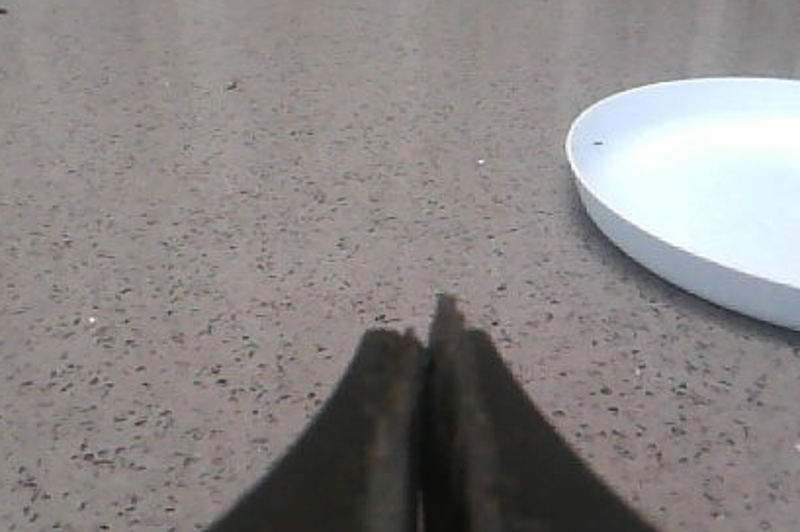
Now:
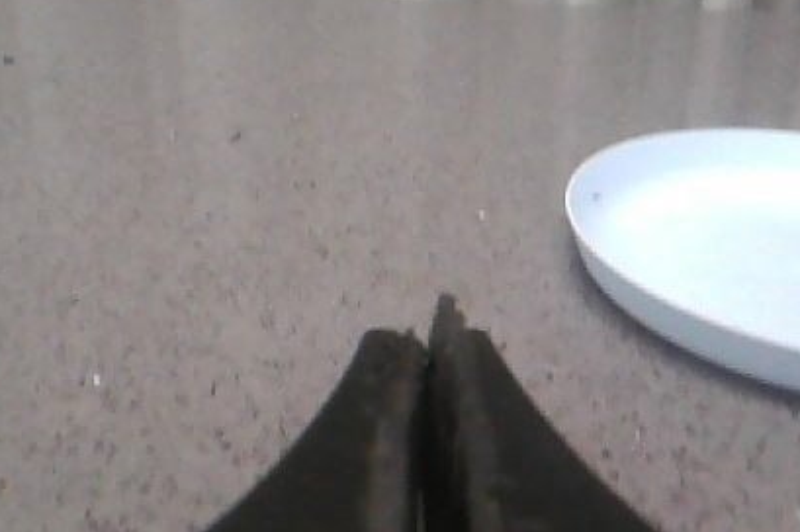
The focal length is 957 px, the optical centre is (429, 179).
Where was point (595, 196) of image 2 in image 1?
[597, 144]
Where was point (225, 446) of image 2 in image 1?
[223, 383]
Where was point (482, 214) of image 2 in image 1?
[481, 160]
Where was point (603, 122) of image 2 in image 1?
[604, 72]
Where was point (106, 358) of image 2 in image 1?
[101, 299]
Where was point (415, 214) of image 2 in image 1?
[414, 160]
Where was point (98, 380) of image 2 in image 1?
[93, 319]
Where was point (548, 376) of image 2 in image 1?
[548, 317]
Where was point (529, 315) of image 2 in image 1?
[528, 258]
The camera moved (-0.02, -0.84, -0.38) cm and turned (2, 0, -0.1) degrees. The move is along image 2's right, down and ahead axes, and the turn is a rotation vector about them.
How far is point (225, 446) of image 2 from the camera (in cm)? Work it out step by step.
Match in image 1: (223, 383)
Lens distortion: small
With the camera's turn undone = (223, 383) rotated by (-2, 0, 0.1) degrees = (221, 418)
Disparity in y = 418 - 446 = -28 px
Pixels from centre = 418 - 179 = 239 px
Depth = (focal length * move down - pixels from centre * move ahead) / disparity = (957 * (-0.84) - 239 * (-0.38)) / (-28) = (-803.88 - (-90.82)) / (-28) = -713.06 / (-28) = 25.5 cm
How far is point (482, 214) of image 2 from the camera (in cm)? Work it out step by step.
Match in image 1: (481, 160)
Lens distortion: small
With the camera's turn undone = (481, 160) rotated by (-2, 0, 0.1) degrees = (481, 193)
Disparity in y = 193 - 214 = -21 px
Pixels from centre = 193 - 179 = 14 px
Depth = (focal length * move down - pixels from centre * move ahead) / disparity = (957 * (-0.84) - 14 * (-0.38)) / (-21) = (-803.88 - (-5.32)) / (-21) = -798.56 / (-21) = 38.0 cm
